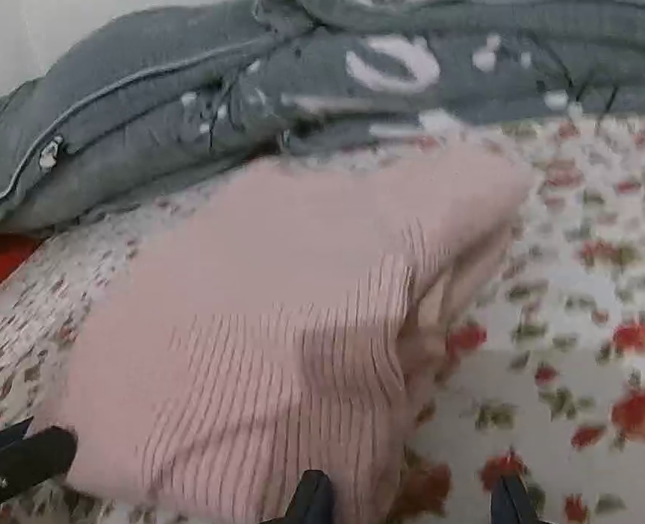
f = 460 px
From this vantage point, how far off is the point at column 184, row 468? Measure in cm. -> About 13.2 cm
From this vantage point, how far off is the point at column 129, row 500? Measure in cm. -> About 14.7 cm
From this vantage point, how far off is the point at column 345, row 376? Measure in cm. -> About 13.6 cm
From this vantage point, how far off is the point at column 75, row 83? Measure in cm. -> About 60.0 cm
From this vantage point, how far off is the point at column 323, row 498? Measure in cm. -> About 10.0 cm
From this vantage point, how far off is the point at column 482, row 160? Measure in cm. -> About 23.5 cm
